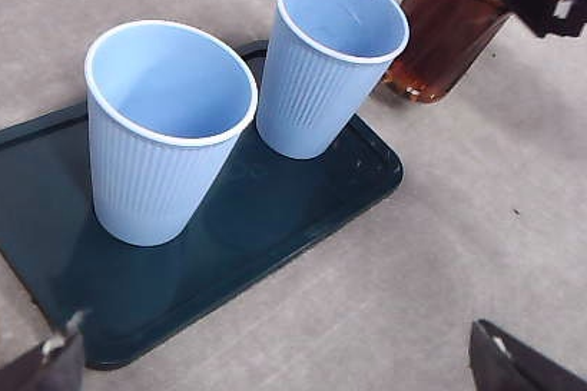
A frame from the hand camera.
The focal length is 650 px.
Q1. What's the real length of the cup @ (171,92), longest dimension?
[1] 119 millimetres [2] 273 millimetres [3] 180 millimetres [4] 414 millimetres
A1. [1]

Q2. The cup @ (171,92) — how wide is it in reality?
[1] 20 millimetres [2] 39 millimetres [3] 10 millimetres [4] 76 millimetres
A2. [4]

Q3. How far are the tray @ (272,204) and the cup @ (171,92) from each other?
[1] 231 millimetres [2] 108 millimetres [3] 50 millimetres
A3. [2]

